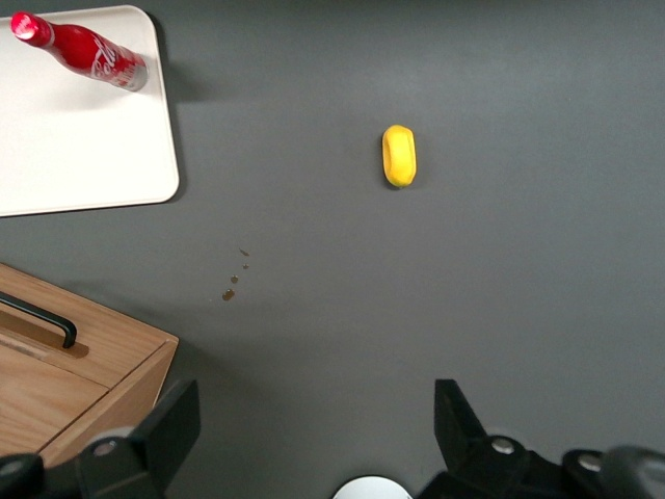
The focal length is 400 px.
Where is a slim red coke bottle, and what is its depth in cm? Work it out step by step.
Pixel: (79, 49)
Opposite edges: (69, 68), (89, 29)
Apparent size = sqrt((89 - 69)^2 + (68 - 29)^2) = 44 px
Physical size: about 4.8 cm
Depth = focal length * physical size / apparent size = 400 * 4.8 / 44 = 43.6 cm
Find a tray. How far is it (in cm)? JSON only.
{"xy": [86, 142], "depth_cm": 57.6}
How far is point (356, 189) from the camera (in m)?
0.59
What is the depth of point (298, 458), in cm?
68.1
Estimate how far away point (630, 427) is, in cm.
66.2
